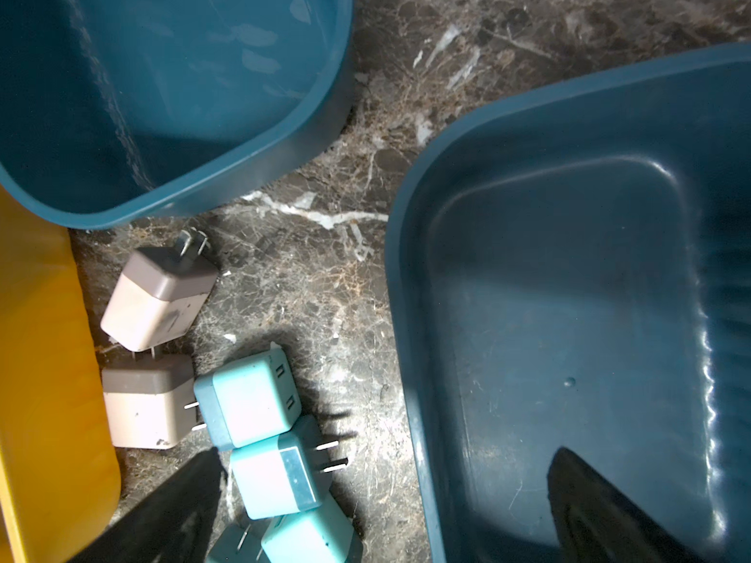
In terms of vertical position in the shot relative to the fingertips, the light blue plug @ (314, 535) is further down.
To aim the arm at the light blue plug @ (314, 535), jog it 0.036 m to the left and 0.107 m down.
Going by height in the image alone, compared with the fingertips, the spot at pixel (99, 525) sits lower.
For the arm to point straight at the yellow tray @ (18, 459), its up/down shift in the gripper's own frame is 0.053 m down.
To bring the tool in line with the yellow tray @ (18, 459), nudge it left.
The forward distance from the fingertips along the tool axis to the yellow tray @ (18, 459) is 0.038 m.
